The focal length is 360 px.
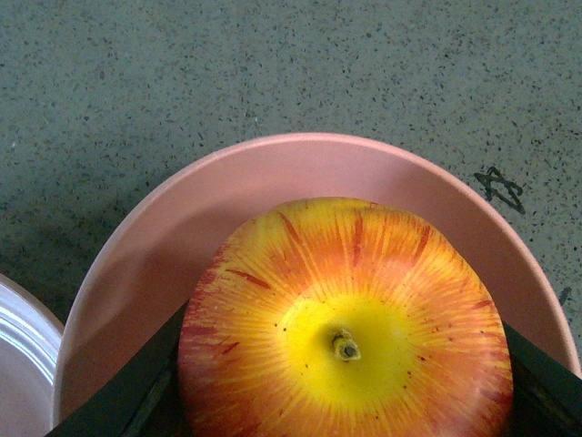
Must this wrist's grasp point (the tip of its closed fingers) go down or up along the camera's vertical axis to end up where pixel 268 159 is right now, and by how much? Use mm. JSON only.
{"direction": "up", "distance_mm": 42}

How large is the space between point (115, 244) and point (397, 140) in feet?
0.459

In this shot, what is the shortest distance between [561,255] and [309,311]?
0.515 ft

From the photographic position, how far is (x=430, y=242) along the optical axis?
0.072 metres

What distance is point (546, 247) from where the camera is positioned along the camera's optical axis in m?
0.167

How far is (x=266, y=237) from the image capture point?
7.2cm

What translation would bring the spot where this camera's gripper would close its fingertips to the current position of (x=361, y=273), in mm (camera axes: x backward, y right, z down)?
(33, 4, -12)

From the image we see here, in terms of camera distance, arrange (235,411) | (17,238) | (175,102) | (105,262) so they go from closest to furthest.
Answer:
1. (235,411)
2. (105,262)
3. (17,238)
4. (175,102)

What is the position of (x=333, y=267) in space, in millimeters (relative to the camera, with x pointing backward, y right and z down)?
(-68, 8, 8)

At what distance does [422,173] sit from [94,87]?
169mm

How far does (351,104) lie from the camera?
191 mm

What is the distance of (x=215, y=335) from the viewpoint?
0.065m

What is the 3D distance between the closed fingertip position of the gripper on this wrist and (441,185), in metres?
0.052

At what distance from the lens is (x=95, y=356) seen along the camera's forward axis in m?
0.095

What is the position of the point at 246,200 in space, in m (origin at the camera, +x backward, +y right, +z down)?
(-0.123, -0.015, -0.008)

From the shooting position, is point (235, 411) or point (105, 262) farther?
point (105, 262)

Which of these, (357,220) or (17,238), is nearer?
(357,220)

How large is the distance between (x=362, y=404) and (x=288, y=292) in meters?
0.023

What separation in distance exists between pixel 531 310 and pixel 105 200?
0.167 metres

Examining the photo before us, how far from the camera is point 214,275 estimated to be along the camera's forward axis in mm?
71

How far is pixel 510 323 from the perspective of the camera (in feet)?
0.354

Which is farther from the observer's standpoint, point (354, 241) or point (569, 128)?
point (569, 128)

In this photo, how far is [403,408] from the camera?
62 mm

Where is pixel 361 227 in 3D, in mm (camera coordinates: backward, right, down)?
(-71, 14, 1)

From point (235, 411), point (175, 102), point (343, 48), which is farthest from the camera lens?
point (343, 48)

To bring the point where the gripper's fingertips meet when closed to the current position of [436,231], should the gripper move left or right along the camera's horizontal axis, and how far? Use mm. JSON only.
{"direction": "right", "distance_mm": 21}

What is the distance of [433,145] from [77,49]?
0.196m
